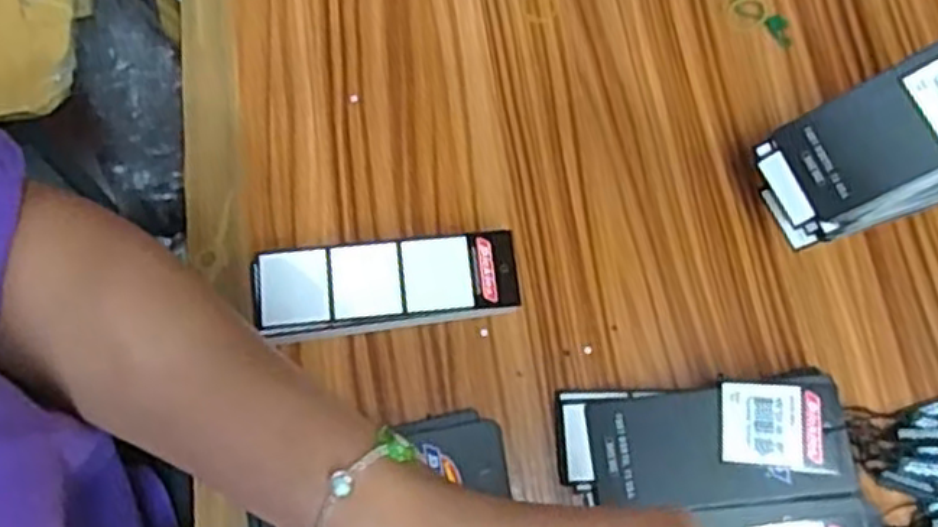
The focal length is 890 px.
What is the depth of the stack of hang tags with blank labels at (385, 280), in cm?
41.8
